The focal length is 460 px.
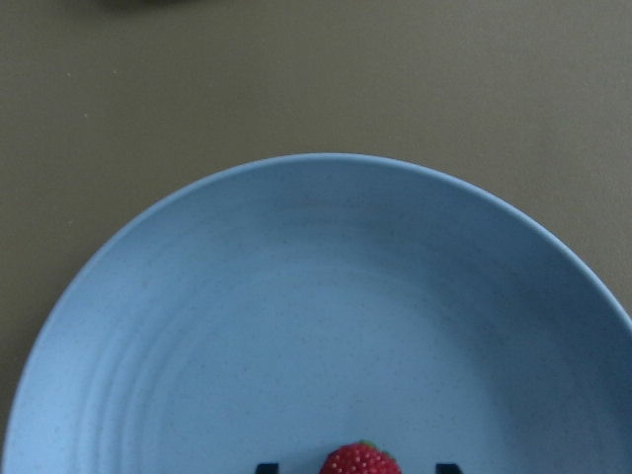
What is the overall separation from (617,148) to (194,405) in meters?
0.190

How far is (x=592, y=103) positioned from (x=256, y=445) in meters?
0.186

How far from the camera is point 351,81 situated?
193 mm

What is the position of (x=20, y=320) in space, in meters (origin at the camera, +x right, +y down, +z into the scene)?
(-0.131, 0.038, 0.201)

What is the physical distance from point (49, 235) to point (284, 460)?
141 millimetres

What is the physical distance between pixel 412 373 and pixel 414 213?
5.9 cm

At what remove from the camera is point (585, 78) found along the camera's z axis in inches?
7.05

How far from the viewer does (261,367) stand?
0.177 m

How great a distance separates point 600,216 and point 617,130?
0.113ft

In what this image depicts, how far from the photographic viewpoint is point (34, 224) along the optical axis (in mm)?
206

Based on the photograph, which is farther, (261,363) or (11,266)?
(11,266)

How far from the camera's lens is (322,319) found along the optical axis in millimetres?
176

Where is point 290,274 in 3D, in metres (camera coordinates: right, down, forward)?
(-0.010, 0.015, 0.177)

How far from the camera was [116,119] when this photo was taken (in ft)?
0.680

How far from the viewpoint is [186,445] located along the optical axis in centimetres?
17.6

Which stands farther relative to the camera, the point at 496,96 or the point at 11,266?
the point at 11,266

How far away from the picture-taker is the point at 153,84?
20.7cm

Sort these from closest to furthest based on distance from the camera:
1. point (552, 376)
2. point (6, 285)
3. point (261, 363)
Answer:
point (552, 376)
point (261, 363)
point (6, 285)

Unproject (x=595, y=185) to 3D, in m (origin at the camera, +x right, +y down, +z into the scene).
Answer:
(0.106, -0.019, 0.173)

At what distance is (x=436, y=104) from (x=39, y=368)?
179 mm

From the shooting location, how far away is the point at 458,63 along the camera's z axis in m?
0.187

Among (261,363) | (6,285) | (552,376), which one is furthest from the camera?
(6,285)

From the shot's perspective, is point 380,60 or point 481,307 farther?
point 380,60
